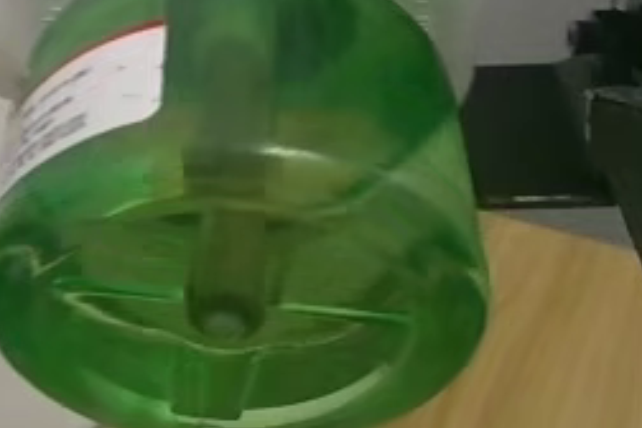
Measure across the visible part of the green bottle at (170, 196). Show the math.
Actual size ≈ 4.2 cm
Opposite edges: (1, 196), (472, 196)
Size in the image = 472 - 1 = 471 px
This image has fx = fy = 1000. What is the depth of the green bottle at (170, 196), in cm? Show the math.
Distance = focal length · actual size / size in the image = 1000 · 4.2 / 471 = 8.9 cm
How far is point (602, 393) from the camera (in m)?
0.508
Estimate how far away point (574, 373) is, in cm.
51.9
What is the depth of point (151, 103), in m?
0.086
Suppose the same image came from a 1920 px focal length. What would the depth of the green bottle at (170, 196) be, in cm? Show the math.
Distance = focal length · actual size / size in the image = 1920 · 4.2 / 471 = 17.1 cm
